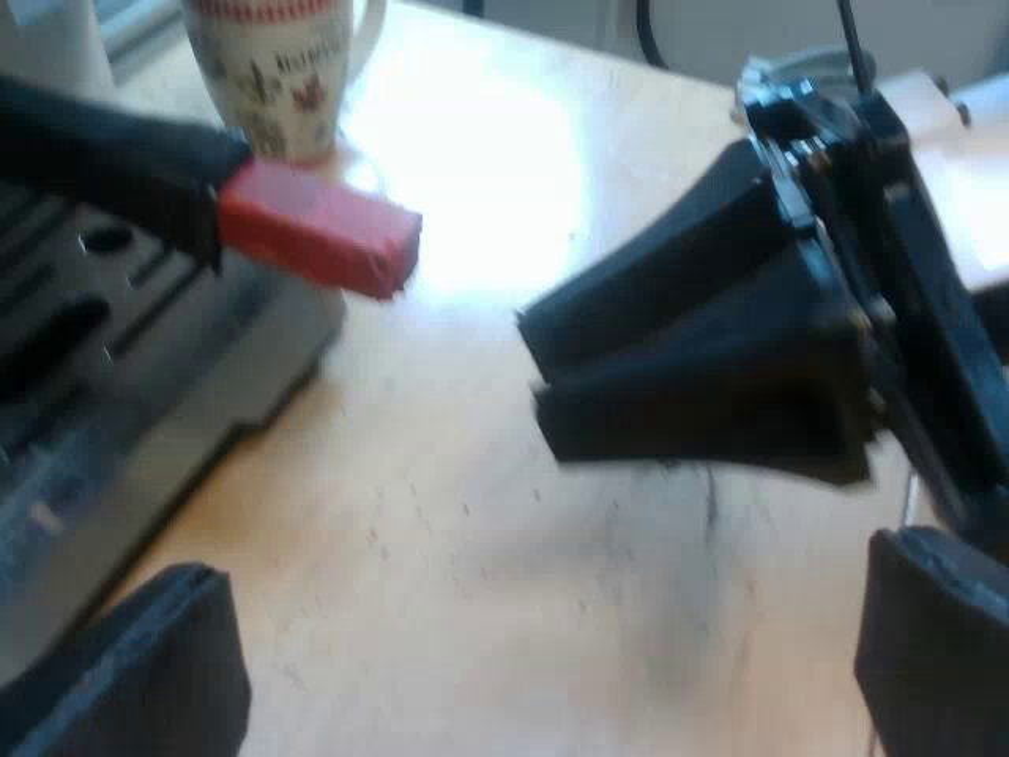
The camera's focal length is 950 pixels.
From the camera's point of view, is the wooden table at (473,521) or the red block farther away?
wooden table
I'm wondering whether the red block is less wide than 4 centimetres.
Yes.
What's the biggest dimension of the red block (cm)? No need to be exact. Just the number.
5
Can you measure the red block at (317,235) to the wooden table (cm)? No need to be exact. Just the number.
16
